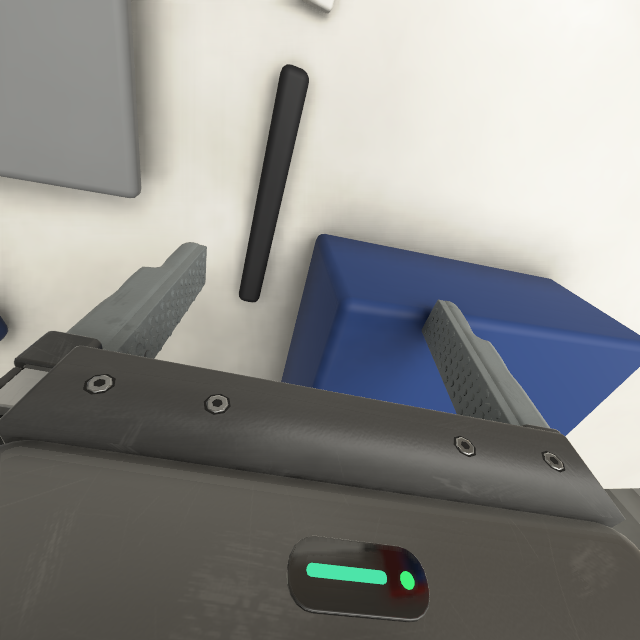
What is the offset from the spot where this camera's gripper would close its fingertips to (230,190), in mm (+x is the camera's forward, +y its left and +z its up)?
(53, 60, 71)

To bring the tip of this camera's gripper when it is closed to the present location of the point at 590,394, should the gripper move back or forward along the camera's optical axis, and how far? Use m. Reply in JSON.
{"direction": "forward", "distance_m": 0.068}

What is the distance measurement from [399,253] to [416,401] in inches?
4.15

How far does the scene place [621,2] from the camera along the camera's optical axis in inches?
6.95

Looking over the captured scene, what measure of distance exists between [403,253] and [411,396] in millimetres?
104

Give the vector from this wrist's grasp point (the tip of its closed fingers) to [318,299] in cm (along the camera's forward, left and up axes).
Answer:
(4.3, 0.2, -0.1)

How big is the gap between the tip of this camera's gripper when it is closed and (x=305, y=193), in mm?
95

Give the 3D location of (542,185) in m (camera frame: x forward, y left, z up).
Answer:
(0.232, -0.165, 0.100)

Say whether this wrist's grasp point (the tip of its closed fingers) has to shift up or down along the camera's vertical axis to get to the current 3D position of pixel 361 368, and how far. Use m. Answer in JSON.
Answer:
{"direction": "down", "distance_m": 0.041}

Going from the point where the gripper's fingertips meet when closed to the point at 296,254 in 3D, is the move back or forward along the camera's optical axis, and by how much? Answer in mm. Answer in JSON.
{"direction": "forward", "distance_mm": 85}

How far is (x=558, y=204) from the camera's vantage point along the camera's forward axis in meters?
0.242

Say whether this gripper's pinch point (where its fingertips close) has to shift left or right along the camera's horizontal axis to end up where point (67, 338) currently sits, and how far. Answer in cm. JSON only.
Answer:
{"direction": "left", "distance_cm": 6.1}

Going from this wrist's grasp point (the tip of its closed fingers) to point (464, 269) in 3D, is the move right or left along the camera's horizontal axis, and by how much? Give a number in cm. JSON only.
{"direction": "right", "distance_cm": 10.8}

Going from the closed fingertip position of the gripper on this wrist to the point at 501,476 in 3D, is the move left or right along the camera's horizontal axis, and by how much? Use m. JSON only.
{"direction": "right", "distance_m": 0.034}

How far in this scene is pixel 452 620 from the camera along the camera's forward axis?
0.130 ft

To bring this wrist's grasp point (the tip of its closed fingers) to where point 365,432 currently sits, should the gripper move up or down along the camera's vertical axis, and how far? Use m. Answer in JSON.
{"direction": "down", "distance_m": 0.036}

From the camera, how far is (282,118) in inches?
6.91

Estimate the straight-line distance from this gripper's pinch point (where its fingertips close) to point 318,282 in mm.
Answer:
50

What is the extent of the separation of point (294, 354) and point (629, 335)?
0.229m

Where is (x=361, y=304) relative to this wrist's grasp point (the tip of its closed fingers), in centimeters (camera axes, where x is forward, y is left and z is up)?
(0.0, -1.9, -0.6)
